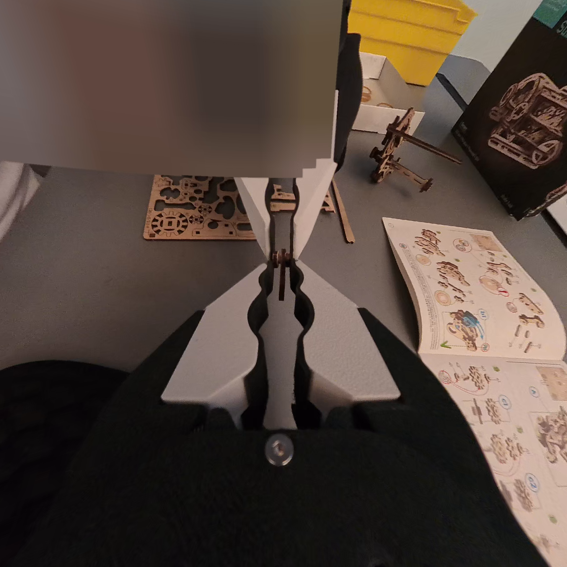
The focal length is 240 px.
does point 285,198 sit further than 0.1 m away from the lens Yes.
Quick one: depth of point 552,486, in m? Approx. 0.162 m.
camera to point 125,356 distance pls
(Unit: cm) Approx. 16.0 cm.
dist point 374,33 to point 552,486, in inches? Approx. 23.6 in.
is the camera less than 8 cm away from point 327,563 Yes.
